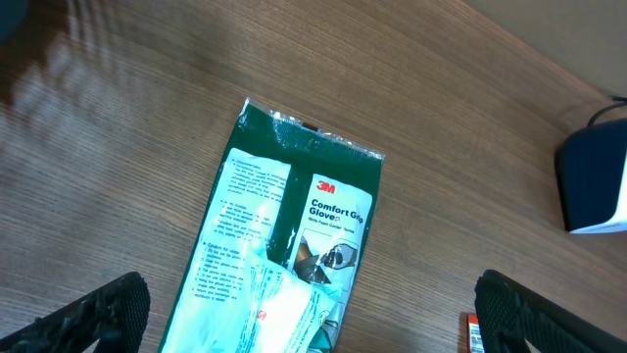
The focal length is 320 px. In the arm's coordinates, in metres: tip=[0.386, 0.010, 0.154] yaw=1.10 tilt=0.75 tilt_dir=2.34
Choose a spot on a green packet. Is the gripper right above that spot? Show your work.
Green packet: at (272, 265)
Where the gripper would land: (255, 270)
Gap right in the image ≈ 0.012 m
Gap up in the image ≈ 0.004 m
Image right, in the arm's axes = (cos(yaw), sin(yaw)) = (cos(1.10), sin(1.10)) = (0.454, 0.891)
Image up, in the arm's axes = (-sin(yaw), cos(yaw)) = (-0.891, 0.454)
Move = gap right × image right + gap up × image up = 0.012 × (0.454, 0.891) + 0.004 × (-0.891, 0.454) = (0.002, 0.013) m
Goal = tip + move = (0.386, 0.010) + (0.002, 0.013) = (0.388, 0.023) m
Distance to move = √(0.002² + 0.013²) = 0.013 m
Lined up (within 0.02 m)? 0.013 < 0.02, so yes
